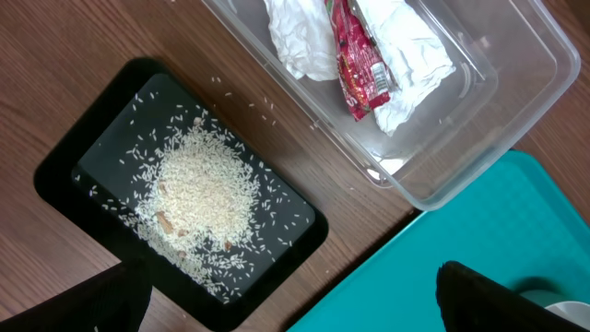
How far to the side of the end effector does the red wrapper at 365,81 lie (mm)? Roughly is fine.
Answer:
74 millimeters right.
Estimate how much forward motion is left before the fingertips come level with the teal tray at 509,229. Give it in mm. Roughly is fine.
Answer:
239 millimeters.
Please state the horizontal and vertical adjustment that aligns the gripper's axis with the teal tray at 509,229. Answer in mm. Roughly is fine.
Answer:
275 millimeters right, 168 millimeters down.
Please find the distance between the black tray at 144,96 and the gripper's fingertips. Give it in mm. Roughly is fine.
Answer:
310 millimeters.
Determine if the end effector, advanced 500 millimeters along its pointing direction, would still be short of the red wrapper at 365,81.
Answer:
Nope.
